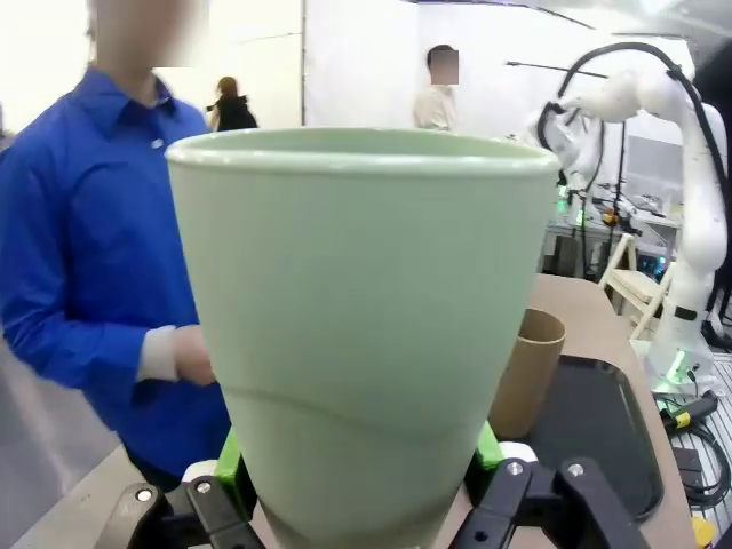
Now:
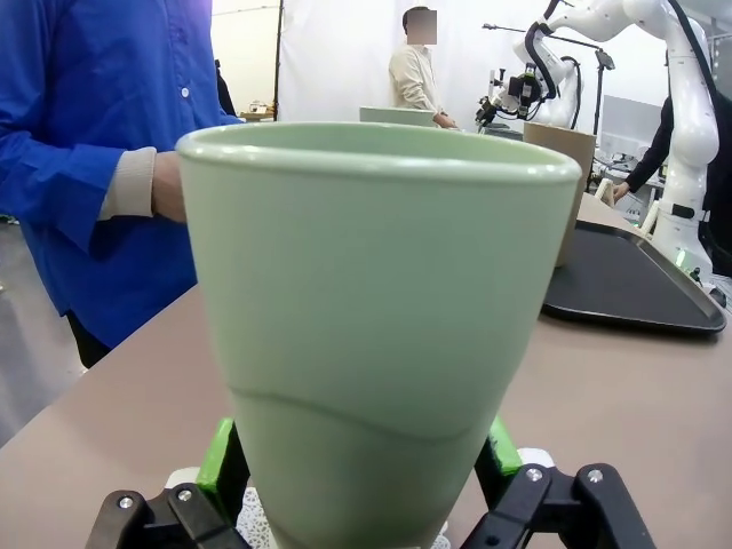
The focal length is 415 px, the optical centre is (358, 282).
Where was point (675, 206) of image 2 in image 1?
[678, 308]
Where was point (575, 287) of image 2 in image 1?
hidden
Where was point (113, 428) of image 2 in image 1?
out of view
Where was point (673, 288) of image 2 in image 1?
[627, 456]
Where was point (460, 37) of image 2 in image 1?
[483, 76]
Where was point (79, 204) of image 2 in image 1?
[116, 380]
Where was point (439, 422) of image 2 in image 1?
on the gripper
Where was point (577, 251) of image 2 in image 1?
[548, 410]
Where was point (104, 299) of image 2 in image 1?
[145, 437]
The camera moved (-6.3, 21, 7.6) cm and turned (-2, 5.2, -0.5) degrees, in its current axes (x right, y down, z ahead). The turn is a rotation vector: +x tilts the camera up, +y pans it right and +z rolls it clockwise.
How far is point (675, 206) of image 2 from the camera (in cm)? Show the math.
Same point in image 1: (678, 308)
Lens distortion: too large to triangulate
Estimated depth ~ 71.0 cm
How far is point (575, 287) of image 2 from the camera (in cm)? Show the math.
Same point in image 1: hidden, so can't triangulate
Estimated depth ~ 37.4 cm
